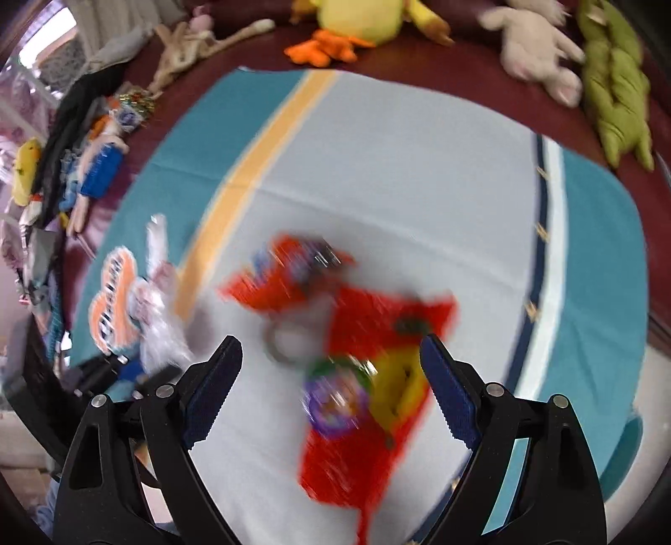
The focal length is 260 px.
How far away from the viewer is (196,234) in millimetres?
282

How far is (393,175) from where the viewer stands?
254mm

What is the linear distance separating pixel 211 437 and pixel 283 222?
0.242 meters

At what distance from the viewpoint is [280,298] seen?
17.9 centimetres

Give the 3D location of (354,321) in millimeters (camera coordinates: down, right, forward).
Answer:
(42, 19, 207)

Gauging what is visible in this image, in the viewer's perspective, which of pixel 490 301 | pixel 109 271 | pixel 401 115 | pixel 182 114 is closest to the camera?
pixel 490 301

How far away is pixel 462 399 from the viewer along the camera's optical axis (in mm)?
69

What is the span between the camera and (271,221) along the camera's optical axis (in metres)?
0.263

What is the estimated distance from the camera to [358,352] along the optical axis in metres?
0.200

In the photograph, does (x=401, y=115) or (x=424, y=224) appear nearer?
(x=424, y=224)

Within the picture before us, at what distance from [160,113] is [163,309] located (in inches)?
23.60

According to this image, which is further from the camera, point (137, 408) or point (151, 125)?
point (151, 125)

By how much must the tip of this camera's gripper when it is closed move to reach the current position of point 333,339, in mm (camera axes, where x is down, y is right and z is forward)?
(19, 0, 75)

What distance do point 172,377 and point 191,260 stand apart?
5.79 inches

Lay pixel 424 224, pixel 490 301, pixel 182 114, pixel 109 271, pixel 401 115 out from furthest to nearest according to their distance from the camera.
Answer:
1. pixel 182 114
2. pixel 109 271
3. pixel 401 115
4. pixel 424 224
5. pixel 490 301

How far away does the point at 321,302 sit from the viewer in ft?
0.754

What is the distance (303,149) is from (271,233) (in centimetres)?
11.4

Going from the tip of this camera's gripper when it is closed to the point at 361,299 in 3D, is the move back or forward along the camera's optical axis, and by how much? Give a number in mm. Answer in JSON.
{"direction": "forward", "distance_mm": 82}

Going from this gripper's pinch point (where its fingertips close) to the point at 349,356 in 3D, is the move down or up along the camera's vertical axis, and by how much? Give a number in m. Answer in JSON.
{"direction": "down", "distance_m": 0.032}

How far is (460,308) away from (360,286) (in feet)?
0.303

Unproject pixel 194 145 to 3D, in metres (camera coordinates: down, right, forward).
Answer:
(-0.203, -0.222, 0.340)

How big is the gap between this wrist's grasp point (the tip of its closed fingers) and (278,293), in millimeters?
65

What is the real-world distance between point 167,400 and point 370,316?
16.8 cm

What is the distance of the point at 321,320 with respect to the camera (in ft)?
0.737

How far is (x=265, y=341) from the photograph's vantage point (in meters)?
0.228

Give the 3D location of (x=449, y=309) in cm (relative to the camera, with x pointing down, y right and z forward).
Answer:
(3.3, 10.1, 20.3)

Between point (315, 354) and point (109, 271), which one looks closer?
point (315, 354)
